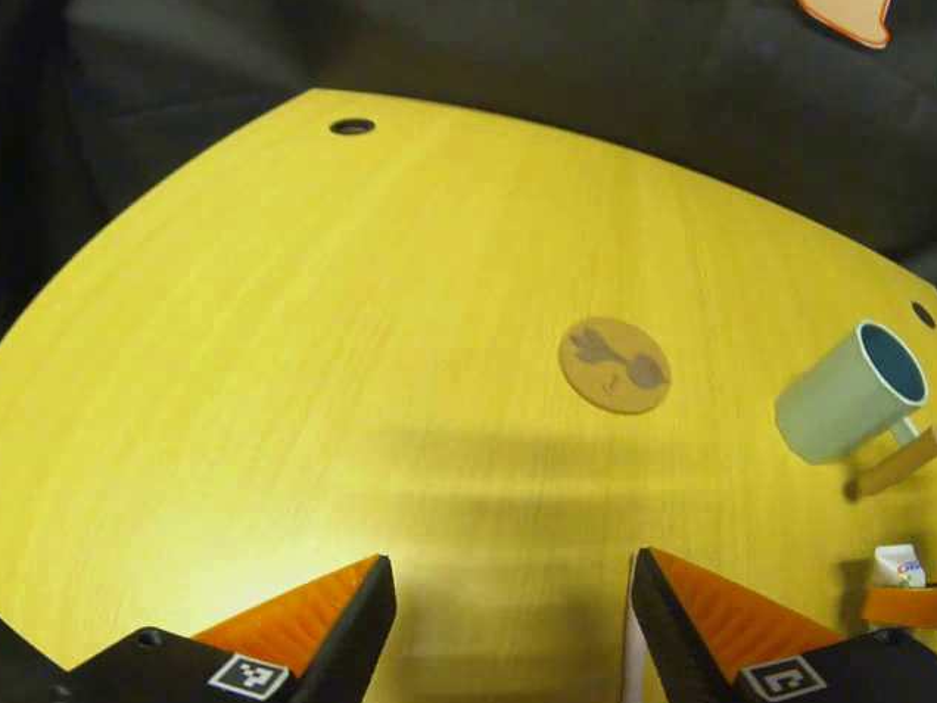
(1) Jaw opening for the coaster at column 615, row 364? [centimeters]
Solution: 8.3 cm
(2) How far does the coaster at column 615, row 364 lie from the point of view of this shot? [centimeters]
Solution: 31.6 cm
